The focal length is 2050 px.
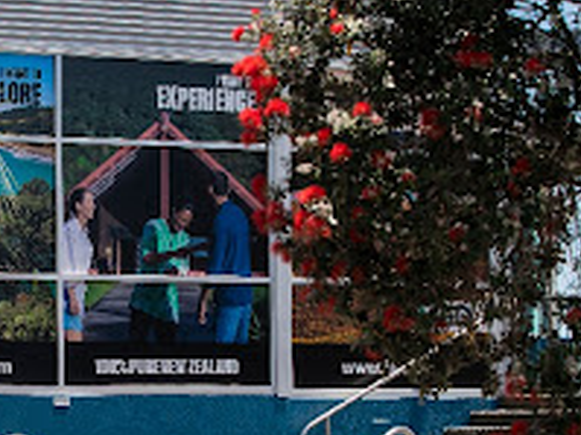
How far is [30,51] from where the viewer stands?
20677mm

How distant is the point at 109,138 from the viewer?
2093 centimetres

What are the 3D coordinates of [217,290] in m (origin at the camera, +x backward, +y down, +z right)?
(-21.19, 0.75, -0.75)

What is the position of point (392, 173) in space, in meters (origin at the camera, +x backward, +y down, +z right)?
(-9.62, -0.20, 0.47)

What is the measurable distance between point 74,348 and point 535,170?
11.4 m

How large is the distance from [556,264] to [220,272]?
11.2 meters

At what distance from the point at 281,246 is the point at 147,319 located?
11080 millimetres

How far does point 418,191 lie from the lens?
964 cm

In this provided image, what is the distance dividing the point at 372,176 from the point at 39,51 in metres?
11.6

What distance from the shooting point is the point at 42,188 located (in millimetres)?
20676

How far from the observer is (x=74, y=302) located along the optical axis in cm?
2067

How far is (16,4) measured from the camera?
68.2 ft

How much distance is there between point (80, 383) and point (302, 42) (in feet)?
36.2

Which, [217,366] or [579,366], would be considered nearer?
[579,366]

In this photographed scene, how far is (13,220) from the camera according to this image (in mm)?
20485

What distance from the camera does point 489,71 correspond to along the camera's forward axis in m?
9.83

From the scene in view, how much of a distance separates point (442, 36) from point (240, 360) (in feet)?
38.1

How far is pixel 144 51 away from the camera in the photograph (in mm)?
21214

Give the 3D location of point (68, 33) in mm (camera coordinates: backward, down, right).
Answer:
(-20937, -1885, -2264)

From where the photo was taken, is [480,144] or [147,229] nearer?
[480,144]

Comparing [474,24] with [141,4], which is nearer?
[474,24]
